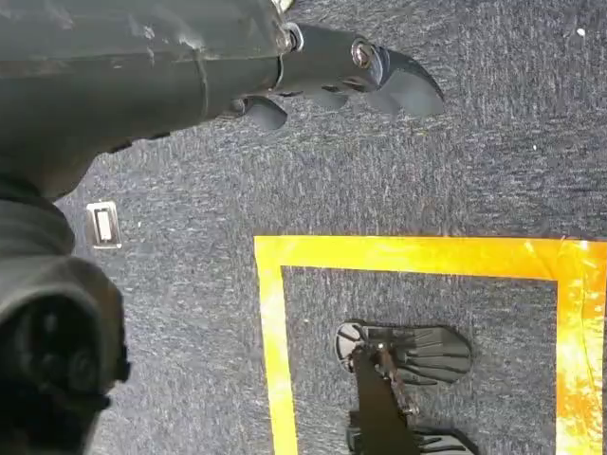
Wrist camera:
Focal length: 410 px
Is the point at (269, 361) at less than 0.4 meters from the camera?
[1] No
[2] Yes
[1] No

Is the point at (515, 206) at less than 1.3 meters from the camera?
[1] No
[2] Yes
[2] Yes

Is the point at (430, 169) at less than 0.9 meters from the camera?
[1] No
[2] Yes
[2] Yes

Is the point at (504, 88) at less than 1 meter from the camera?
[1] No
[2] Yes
[2] Yes

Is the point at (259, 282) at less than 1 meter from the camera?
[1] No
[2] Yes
[2] Yes

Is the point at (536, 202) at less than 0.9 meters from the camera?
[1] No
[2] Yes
[2] Yes

